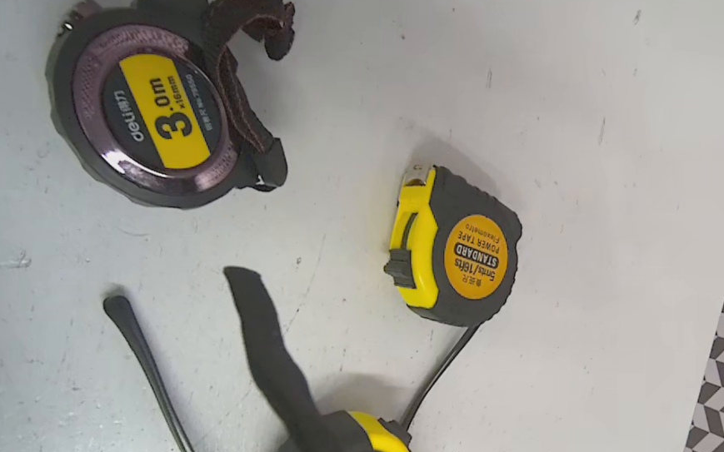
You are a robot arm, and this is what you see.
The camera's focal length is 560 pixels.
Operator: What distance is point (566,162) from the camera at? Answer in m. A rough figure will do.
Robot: 0.38 m
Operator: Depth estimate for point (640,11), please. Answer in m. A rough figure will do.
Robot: 0.40 m
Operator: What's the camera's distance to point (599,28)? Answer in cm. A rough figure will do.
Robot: 38 cm
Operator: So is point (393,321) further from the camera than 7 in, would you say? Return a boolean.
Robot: True
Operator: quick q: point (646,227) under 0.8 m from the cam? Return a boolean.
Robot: True
